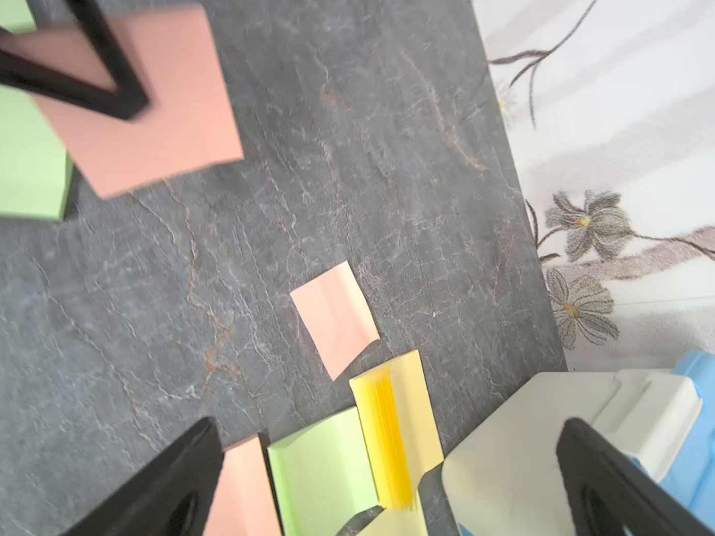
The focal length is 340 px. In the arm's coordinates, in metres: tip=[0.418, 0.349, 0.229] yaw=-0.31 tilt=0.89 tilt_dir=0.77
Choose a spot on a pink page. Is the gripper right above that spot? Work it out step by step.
Pink page: pixel (183, 135)
Spot straight below the gripper: (251, 382)
Gap right in the image ≈ -0.069 m
Gap up in the image ≈ 0.130 m
Image right, in the arm's axes = (cos(yaw), sin(yaw)) = (cos(-0.31), sin(-0.31)) = (0.952, -0.305)
Image up, in the arm's axes = (-sin(yaw), cos(yaw)) = (0.305, 0.952)
Move = gap right × image right + gap up × image up = -0.069 × (0.952, -0.305) + 0.130 × (0.305, 0.952) = (-0.026, 0.145) m
New position = tip + move = (0.418, 0.349) + (-0.026, 0.145) = (0.392, 0.494) m
Length of the move = √((-0.026)² + 0.145²) = 0.147 m
Lined up (within 0.02 m)? 0.147 ≥ 0.02, so no
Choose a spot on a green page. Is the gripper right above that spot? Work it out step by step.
Green page: pixel (319, 460)
Spot straight below the gripper: (251, 382)
Gap right in the image ≈ 0.058 m
Gap up in the image ≈ -0.057 m
Image right, in the arm's axes = (cos(yaw), sin(yaw)) = (cos(-0.31), sin(-0.31)) = (0.952, -0.305)
Image up, in the arm's axes = (-sin(yaw), cos(yaw)) = (0.305, 0.952)
Move = gap right × image right + gap up × image up = 0.058 × (0.952, -0.305) + (-0.057) × (0.305, 0.952) = (0.038, -0.072) m
New position = tip + move = (0.418, 0.349) + (0.038, -0.072) = (0.456, 0.277) m
Length of the move = √(0.038² + (-0.072)²) = 0.081 m
Lined up (within 0.02 m)? 0.081 ≥ 0.02, so no
